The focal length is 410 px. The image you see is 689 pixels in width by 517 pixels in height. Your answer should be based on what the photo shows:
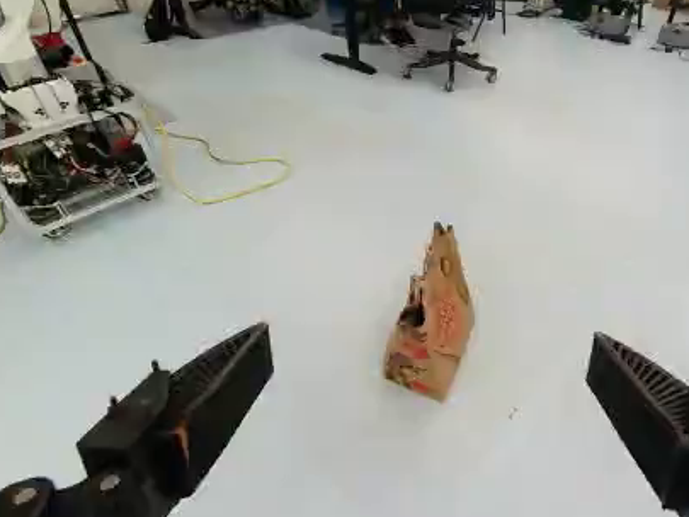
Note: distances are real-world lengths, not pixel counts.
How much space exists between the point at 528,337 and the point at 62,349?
138.9cm

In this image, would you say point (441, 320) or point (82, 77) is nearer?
point (441, 320)

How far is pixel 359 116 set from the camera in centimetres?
250.6

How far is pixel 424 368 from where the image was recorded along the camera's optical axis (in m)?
0.993

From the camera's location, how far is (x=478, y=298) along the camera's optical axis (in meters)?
1.302

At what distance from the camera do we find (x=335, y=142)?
2280 mm

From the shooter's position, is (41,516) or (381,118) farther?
(381,118)

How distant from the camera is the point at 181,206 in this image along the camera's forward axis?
1915 mm

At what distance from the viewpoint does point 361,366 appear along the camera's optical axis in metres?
1.185

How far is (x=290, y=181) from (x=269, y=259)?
550 millimetres

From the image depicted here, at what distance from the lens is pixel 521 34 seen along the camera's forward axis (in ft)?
12.418

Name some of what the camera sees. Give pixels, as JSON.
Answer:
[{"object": "bag", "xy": [434, 320]}]

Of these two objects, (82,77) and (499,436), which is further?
(82,77)

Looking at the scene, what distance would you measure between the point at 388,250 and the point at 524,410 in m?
0.754

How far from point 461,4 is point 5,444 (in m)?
2.799

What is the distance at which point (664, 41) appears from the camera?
3.263m

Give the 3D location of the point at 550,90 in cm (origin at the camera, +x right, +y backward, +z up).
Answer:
(144.5, -262.1, 119.1)

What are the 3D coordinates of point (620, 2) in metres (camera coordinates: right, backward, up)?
(2.897, -3.739, 2.738)
